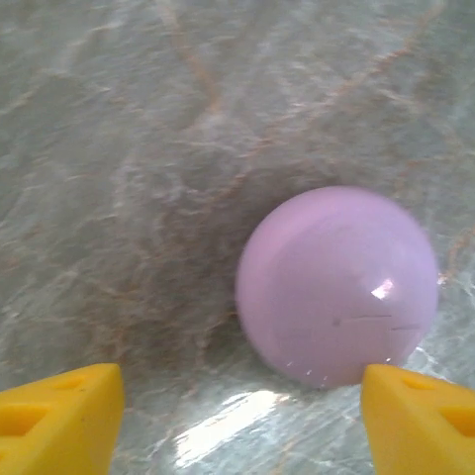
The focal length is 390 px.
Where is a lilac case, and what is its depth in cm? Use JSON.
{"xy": [337, 284], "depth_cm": 8.8}
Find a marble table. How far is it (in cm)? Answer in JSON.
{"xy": [72, 148], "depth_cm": 9.8}
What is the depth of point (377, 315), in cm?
9.0
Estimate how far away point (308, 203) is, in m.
0.091
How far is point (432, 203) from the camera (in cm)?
10.8
